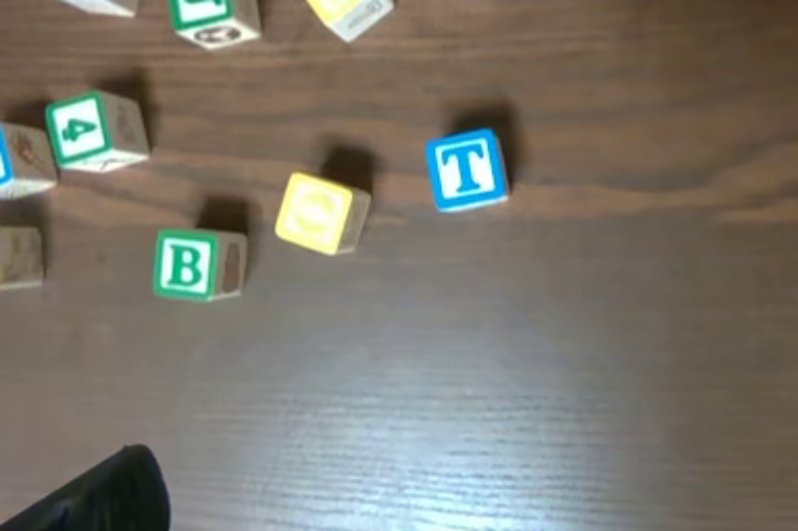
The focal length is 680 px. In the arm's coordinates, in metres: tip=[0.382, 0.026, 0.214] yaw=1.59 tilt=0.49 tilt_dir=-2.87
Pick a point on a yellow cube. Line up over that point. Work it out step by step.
Yellow cube: pixel (319, 209)
Spot straight below the gripper: (533, 329)
Error right in the image: about -0.092 m
Error up in the image: about 0.054 m
Image right, in the arm's axes = (cos(yaw), sin(yaw)) = (cos(1.59), sin(1.59)) = (-0.019, 1.000)
Image up, in the arm's axes = (-sin(yaw), cos(yaw)) = (-1.000, -0.019)
Move = error right * image right + error up * image up = -0.092 * (-0.019, 1.000) + 0.054 * (-1.000, -0.019) = (-0.052, -0.093) m
Goal = tip + move = (0.382, 0.026) + (-0.052, -0.093) = (0.330, -0.067) m
Length of the move = sqrt((-0.052)^2 + (-0.093)^2) = 0.107 m
Lined up to begin with (within 0.02 m)? 0.107 >= 0.02, so no
